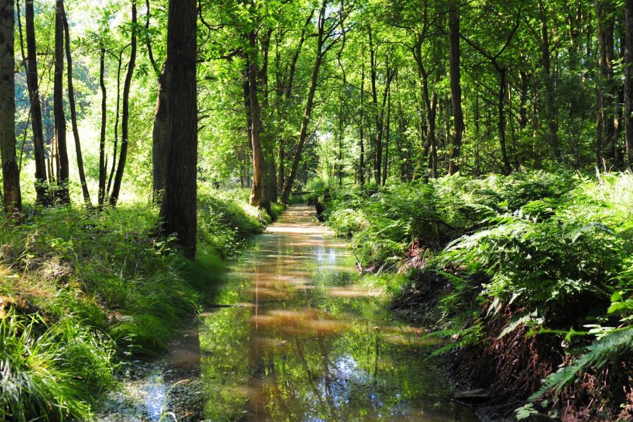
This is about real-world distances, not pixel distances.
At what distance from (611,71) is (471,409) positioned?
50.3 feet

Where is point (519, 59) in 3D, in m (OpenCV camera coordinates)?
(10.51, -7.88, 23.56)

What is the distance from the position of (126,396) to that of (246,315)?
8.85ft

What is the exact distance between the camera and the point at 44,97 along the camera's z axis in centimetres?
2172

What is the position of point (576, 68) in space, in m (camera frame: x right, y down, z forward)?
(10.80, -5.93, 18.99)

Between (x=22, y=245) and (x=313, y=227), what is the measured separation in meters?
16.0

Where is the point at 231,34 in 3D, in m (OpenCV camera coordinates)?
(-2.50, -5.21, 13.10)

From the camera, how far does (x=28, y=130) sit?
2384 cm

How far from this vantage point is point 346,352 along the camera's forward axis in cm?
504

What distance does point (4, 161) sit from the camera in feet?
26.3

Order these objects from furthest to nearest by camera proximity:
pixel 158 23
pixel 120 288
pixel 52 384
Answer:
1. pixel 158 23
2. pixel 120 288
3. pixel 52 384

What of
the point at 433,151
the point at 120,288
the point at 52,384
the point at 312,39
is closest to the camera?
the point at 52,384

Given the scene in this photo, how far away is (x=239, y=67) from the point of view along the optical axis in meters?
14.9

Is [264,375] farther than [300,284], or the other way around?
[300,284]

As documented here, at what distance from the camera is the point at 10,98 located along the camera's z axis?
26.0ft

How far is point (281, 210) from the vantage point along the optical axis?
2851cm

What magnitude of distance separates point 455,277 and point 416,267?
2.27 meters

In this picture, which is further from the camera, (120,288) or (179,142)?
(179,142)

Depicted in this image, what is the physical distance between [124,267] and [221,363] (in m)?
2.43

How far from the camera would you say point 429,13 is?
17649 mm

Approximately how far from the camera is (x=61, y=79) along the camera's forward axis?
15.1m

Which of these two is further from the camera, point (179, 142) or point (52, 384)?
point (179, 142)

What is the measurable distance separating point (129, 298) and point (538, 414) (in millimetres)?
4447
